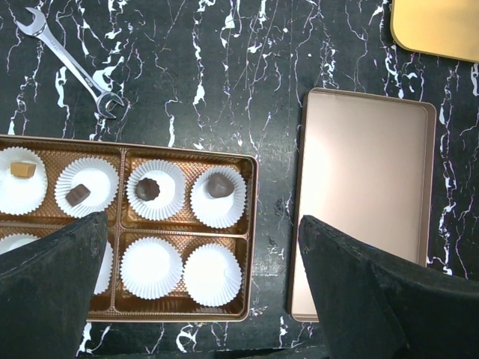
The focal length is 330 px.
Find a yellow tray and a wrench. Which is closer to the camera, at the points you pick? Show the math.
Yellow tray: pixel (458, 29), depth: about 48.8 cm
Wrench: pixel (37, 30), depth: about 40.2 cm
Depths: 40.2 < 48.8
Closer to the camera: wrench
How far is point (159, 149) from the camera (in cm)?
37.6
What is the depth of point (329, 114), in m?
0.459
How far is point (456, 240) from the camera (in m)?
0.485
